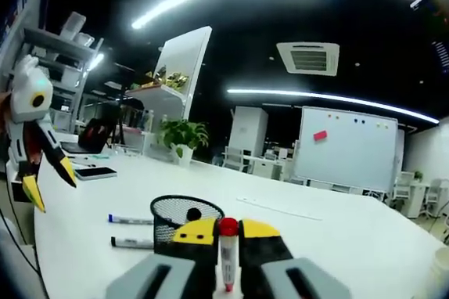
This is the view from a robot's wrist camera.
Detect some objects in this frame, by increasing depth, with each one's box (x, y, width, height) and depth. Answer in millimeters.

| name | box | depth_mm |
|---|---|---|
| black mesh pen holder | [150, 195, 74, 59] | 191 |
| blue marker | [108, 214, 45, 11] | 217 |
| green potted plant | [160, 120, 49, 48] | 993 |
| whiteboard | [294, 107, 103, 85] | 1093 |
| red whiteboard eraser | [314, 131, 13, 11] | 1183 |
| white cabinet | [253, 161, 28, 19] | 3250 |
| white chair | [222, 146, 27, 26] | 3706 |

